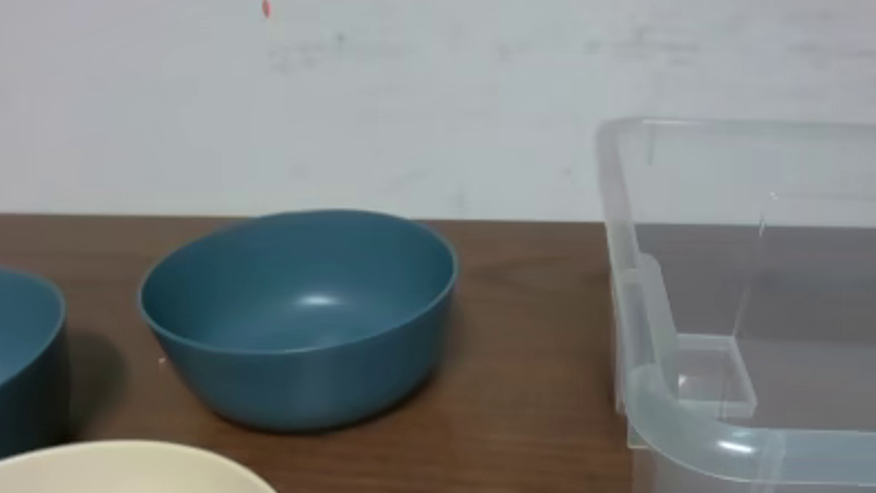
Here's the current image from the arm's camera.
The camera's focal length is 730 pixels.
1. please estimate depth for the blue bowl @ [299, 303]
About 46.9 cm
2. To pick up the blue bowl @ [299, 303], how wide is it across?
About 14.8 cm
